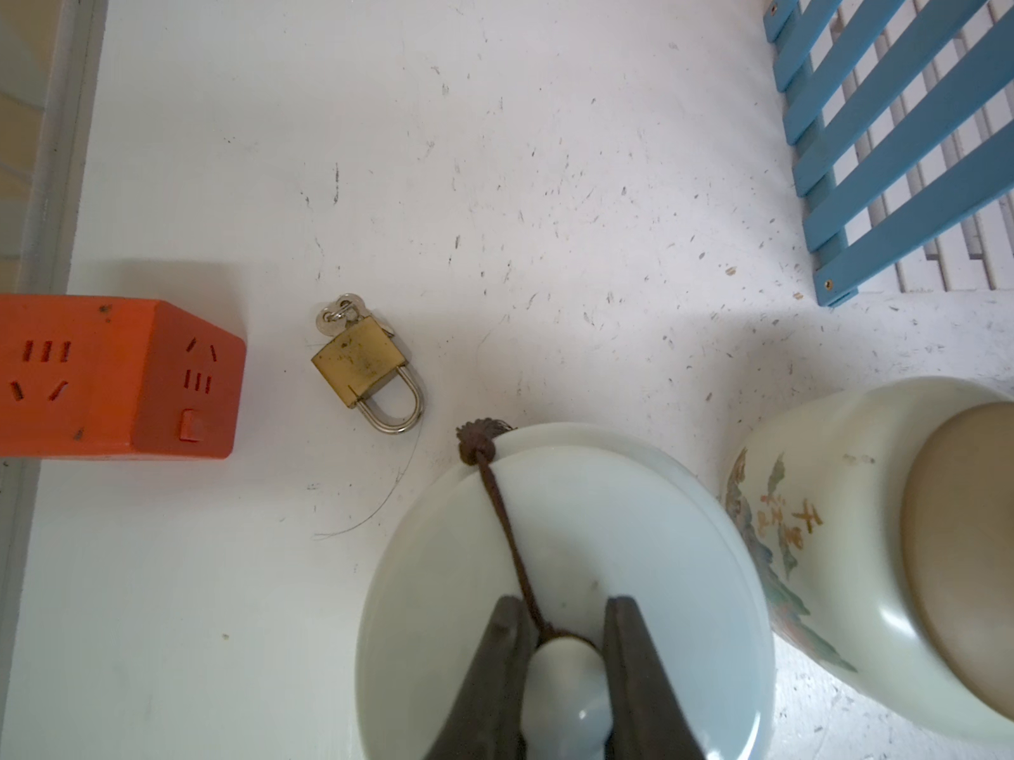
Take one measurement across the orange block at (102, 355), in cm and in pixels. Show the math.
Physical span ≈ 5.8 cm
Opposite edges: (101, 458), (104, 298)
Span in the image = √((104 - 101)² + (458 - 298)²) = 160 px
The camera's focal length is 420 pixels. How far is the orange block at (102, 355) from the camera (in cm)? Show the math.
Distance = focal length × physical span / span in the image = 420 × 5.8 / 160 = 15.2 cm
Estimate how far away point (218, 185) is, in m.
0.241
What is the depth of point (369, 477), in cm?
22.0
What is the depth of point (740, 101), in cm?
29.0
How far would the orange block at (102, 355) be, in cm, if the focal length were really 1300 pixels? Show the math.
Distance = focal length × physical span / span in the image = 1300 × 5.8 / 160 = 47.1 cm
